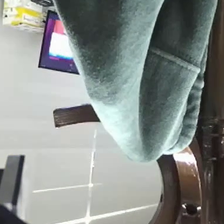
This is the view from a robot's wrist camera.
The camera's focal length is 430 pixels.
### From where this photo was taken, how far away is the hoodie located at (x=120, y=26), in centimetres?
20.9 cm

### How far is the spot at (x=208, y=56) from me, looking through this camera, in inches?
14.5 in

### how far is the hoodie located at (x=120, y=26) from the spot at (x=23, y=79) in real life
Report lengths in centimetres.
221.8 cm

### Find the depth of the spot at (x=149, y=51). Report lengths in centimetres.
25.2 cm

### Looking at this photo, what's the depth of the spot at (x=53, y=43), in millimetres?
2115 mm

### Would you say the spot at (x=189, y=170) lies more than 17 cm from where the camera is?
yes

